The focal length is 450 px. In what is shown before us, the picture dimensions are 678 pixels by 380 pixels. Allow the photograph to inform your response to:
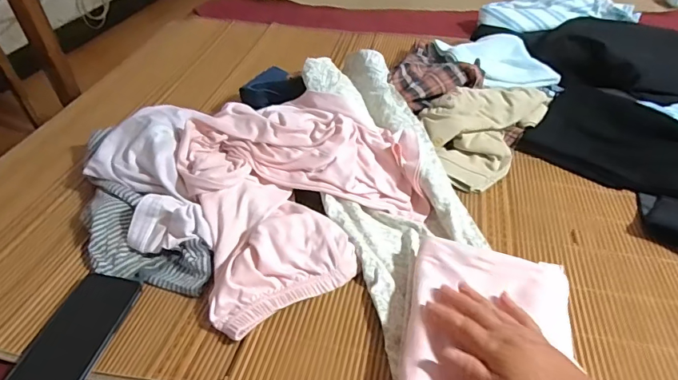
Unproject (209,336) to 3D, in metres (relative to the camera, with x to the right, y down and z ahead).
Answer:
(-0.147, 0.167, 0.509)

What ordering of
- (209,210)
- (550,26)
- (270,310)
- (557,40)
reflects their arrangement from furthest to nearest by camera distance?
(550,26)
(557,40)
(209,210)
(270,310)

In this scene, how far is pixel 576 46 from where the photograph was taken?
2.870 ft

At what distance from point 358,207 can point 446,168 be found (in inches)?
6.50

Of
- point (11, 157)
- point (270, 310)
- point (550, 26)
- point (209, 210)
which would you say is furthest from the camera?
point (550, 26)

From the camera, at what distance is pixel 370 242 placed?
1.996 feet

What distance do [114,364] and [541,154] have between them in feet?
2.290

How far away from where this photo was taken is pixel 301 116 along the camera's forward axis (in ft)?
2.363

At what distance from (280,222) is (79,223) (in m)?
0.301

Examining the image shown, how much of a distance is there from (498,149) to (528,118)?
0.110 metres

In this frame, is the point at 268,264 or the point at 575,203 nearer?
the point at 268,264

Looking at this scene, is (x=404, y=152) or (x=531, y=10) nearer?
(x=404, y=152)

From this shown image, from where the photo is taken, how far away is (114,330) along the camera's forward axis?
1.692 feet

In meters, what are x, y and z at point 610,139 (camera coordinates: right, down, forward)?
(0.463, -0.087, 0.763)

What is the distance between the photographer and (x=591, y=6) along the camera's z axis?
41.09 inches

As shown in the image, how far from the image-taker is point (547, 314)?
1.595 feet

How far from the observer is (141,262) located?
59.5cm

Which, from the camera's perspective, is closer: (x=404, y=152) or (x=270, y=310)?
(x=270, y=310)

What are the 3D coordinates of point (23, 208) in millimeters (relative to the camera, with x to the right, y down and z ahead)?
(-477, 28, 677)

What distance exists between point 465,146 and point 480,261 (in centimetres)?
26.5

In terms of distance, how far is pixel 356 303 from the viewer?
1.799ft

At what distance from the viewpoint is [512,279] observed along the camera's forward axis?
513 millimetres

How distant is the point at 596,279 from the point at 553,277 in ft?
0.305
